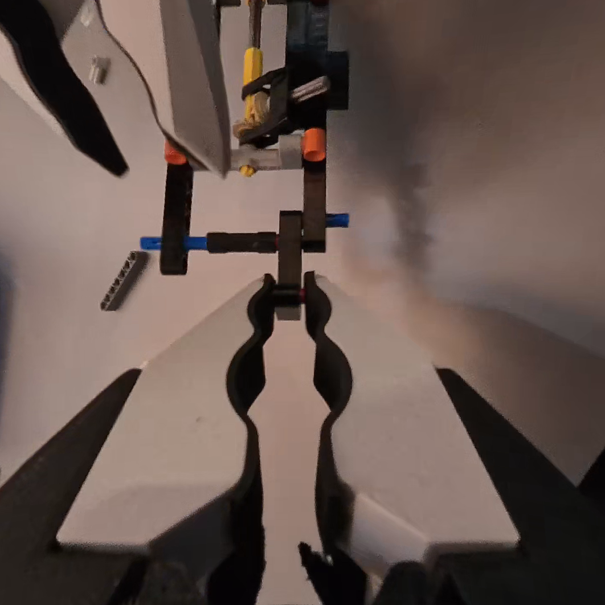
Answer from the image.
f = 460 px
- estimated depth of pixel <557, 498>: 6.8 cm
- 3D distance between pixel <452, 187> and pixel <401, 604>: 15.0 cm
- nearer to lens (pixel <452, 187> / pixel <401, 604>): Pixel <401, 604>
